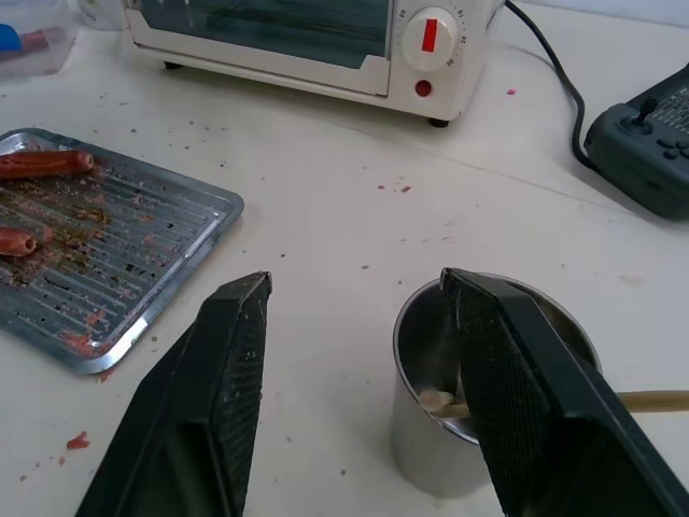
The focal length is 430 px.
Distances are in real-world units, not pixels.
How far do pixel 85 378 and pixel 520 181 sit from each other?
325 millimetres

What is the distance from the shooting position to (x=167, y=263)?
0.875 feet

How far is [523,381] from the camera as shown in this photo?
0.064 m

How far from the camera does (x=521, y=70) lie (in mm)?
442

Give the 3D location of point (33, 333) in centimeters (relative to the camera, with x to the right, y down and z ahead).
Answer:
(-17.2, 4.2, 23.5)

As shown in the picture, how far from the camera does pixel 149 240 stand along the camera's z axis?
280 mm

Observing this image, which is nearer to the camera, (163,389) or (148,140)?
(163,389)

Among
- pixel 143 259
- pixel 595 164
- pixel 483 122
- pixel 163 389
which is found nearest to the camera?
pixel 163 389

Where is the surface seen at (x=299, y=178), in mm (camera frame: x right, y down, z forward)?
(-33, -64, 343)

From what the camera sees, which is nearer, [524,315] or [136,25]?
[524,315]

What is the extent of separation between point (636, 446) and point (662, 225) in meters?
0.313

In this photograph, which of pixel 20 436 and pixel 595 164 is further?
pixel 595 164

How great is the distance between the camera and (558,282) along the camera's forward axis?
26.7 centimetres

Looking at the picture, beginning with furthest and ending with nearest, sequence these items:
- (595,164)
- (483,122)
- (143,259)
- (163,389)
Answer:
(483,122)
(595,164)
(143,259)
(163,389)

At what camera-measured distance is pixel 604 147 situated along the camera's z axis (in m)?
0.313

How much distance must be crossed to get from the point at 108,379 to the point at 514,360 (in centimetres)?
22.4

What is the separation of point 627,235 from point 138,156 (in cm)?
38.8

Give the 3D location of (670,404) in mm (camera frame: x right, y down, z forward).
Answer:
(88, 39, 113)

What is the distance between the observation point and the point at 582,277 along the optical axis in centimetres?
27.0

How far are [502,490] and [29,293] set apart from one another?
280mm

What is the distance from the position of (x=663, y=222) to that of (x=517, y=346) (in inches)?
12.40

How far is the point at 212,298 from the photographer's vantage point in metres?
0.080

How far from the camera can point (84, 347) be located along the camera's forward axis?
0.754 ft
